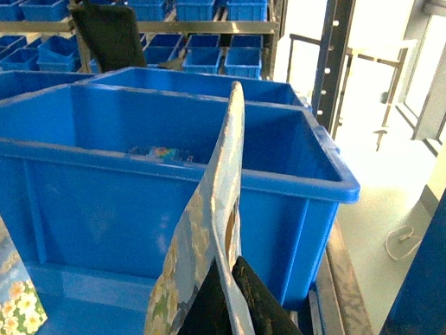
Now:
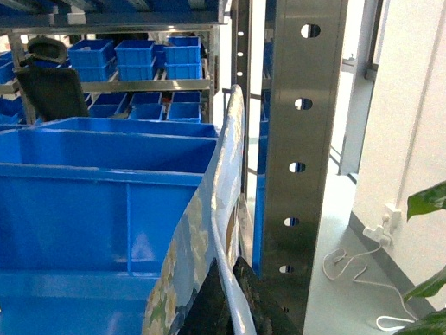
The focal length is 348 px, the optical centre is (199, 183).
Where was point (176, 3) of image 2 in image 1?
out of view
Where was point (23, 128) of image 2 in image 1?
[76, 82]
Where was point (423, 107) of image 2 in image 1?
out of view
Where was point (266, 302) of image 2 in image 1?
on the gripper
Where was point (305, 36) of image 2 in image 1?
out of view
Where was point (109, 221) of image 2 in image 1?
[173, 224]
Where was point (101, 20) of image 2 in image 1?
out of view
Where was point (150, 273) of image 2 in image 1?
hidden
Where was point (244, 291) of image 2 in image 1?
on the gripper
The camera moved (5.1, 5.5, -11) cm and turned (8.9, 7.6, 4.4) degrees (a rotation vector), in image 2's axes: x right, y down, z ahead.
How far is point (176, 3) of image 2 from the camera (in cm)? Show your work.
Match in image 1: out of view, so can't triangulate
Estimated depth ~ 87.6 cm
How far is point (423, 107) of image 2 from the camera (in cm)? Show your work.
Match in image 1: out of view, so can't triangulate
Estimated depth ~ 138.5 cm
